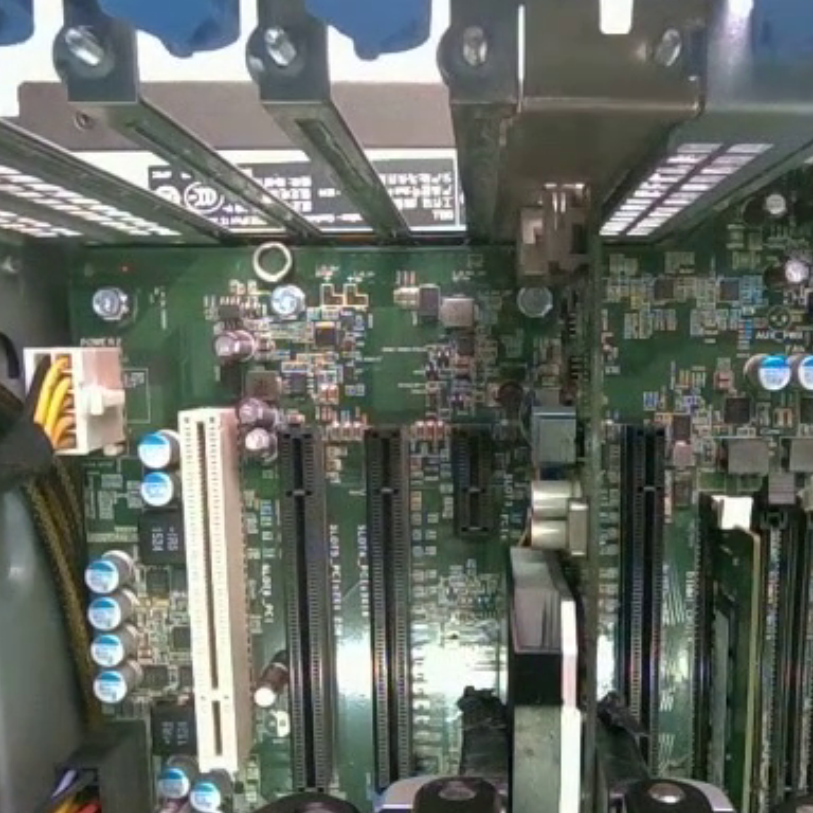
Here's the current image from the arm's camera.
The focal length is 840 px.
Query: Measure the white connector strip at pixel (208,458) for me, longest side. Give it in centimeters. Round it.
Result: 9 cm
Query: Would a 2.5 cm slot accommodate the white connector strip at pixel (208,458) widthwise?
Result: Yes
